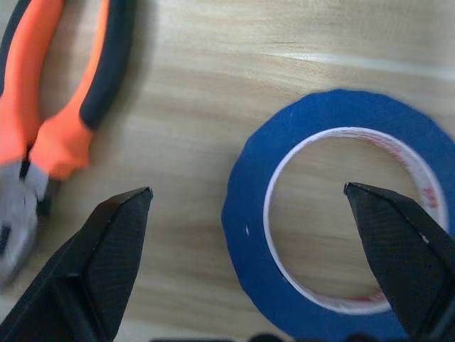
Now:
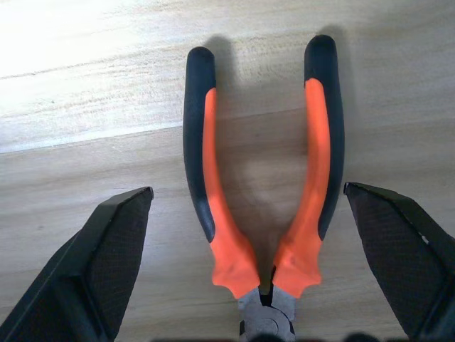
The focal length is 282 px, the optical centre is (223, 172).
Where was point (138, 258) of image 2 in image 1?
on the gripper
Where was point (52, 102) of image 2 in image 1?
out of view
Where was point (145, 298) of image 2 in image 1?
out of view
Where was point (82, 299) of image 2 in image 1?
on the gripper
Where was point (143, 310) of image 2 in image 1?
out of view
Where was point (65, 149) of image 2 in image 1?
out of view
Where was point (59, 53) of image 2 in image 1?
out of view
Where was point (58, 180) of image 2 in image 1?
out of view
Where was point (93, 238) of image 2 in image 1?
on the gripper
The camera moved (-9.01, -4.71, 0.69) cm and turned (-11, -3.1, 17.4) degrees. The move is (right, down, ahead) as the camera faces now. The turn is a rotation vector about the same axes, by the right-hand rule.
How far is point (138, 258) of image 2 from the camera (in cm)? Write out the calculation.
Same point in image 1: it moves with the camera, so can't triangulate
Depth by eye ≈ 8.9 cm
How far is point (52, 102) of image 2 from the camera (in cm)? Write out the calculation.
Same point in image 1: out of view, so can't triangulate
Depth by eye ≈ 13.6 cm
